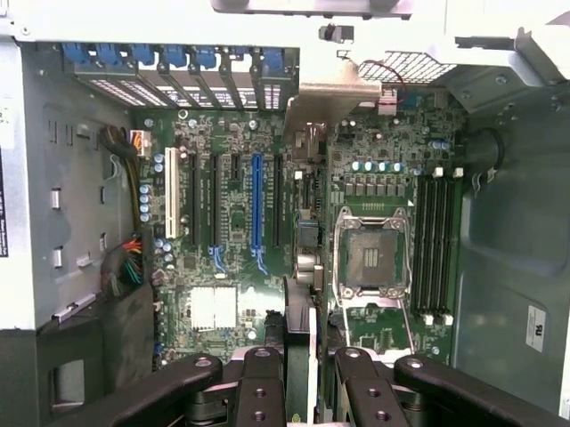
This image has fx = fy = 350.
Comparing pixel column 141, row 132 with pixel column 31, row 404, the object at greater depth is pixel column 141, row 132.
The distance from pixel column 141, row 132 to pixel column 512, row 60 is 0.288 metres.
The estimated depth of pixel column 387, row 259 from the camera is 0.354 metres.
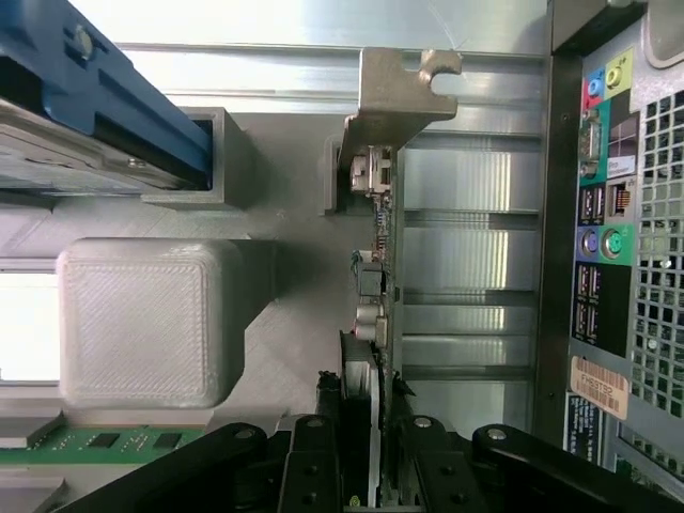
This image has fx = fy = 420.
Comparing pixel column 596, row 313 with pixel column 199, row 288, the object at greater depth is pixel column 596, row 313.
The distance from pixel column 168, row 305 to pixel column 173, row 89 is 0.178 metres.
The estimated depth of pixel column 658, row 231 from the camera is 0.150 metres.
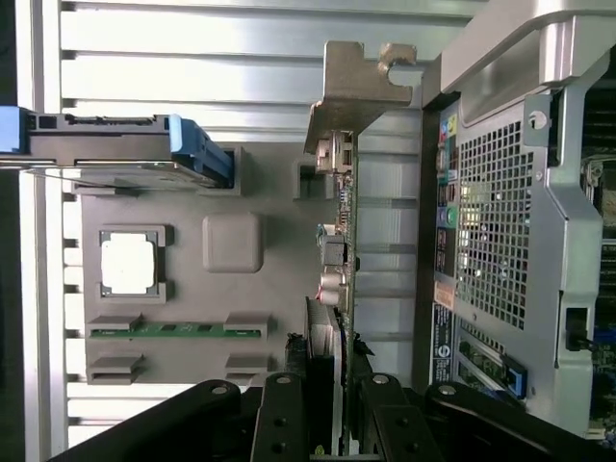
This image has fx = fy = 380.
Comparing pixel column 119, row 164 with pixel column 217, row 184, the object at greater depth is pixel column 217, row 184.
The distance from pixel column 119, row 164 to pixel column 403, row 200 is 0.233 metres.
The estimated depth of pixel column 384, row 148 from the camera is 0.329 metres.
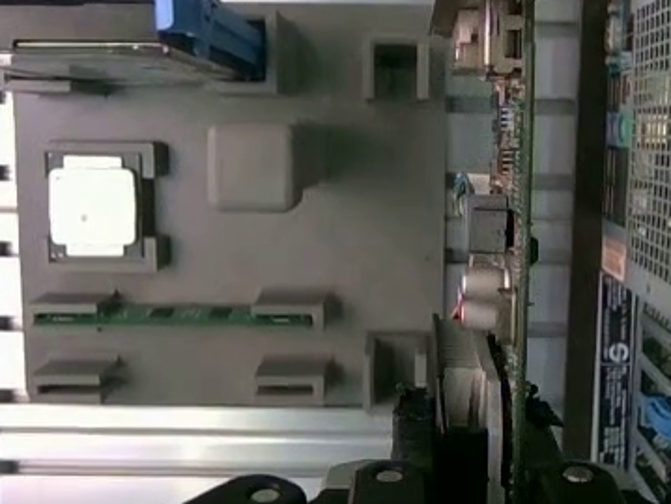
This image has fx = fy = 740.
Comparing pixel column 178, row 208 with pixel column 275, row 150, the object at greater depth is pixel column 178, row 208.
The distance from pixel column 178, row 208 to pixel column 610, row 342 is 0.232 metres.
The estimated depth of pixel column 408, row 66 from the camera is 0.353 metres.
